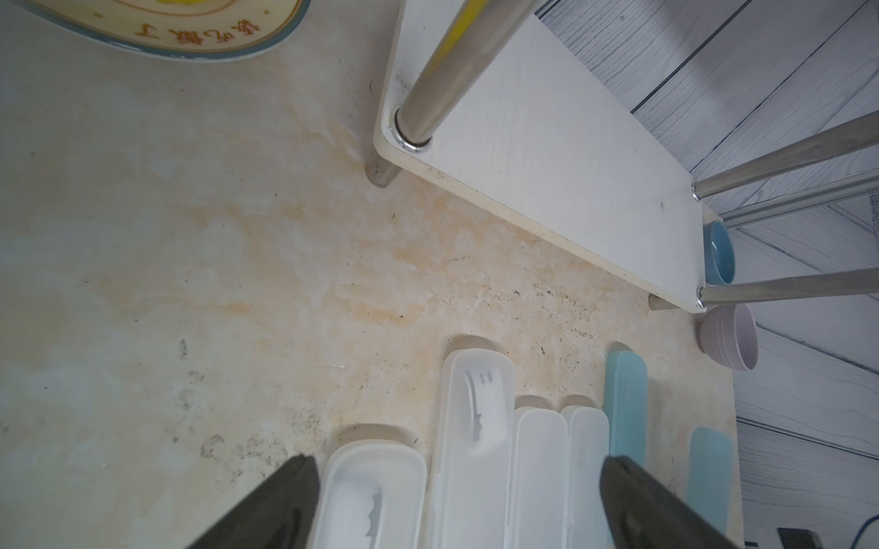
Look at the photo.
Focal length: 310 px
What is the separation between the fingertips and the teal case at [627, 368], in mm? 387 millimeters
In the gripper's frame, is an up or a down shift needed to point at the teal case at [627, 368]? down
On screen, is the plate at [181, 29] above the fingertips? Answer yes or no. yes
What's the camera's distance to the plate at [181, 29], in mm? 185 millimeters
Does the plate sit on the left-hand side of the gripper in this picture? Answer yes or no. yes
